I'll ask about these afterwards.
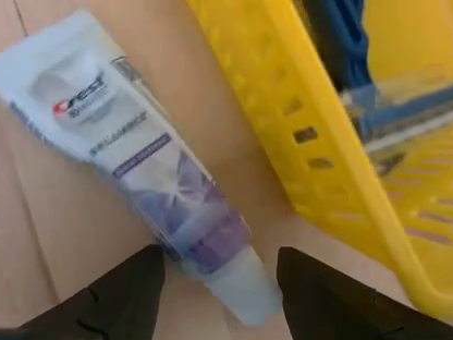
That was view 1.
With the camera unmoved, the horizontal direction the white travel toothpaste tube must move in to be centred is right.
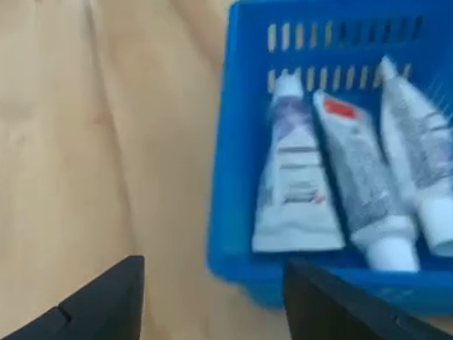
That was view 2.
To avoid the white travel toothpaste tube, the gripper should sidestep left.
